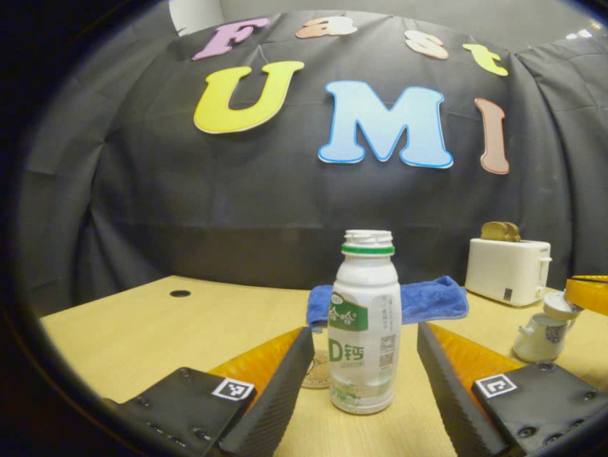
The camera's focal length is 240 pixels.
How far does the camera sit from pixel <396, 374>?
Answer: Roughly 24 centimetres.
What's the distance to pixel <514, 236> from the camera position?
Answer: Roughly 42 centimetres.
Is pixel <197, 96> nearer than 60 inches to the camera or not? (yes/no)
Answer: Yes.
